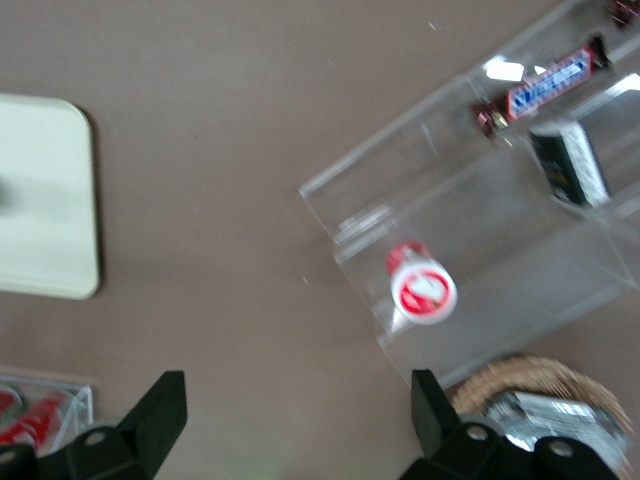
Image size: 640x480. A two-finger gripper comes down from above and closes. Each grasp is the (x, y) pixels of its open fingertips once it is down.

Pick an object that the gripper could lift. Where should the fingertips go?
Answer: [[383, 298], [455, 266]]

